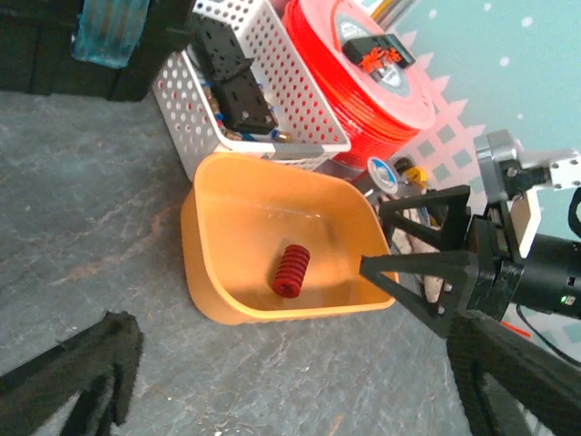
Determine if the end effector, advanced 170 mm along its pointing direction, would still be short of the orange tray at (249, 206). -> Yes
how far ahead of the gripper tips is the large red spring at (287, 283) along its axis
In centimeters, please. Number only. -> 23.4
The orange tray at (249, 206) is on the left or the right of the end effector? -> left
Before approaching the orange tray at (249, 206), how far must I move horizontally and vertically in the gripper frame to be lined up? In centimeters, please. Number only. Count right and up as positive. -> [-6.0, -9.3]
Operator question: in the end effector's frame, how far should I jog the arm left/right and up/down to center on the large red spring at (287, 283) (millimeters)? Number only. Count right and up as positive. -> [-13, -146]
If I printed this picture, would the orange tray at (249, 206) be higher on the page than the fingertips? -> Yes
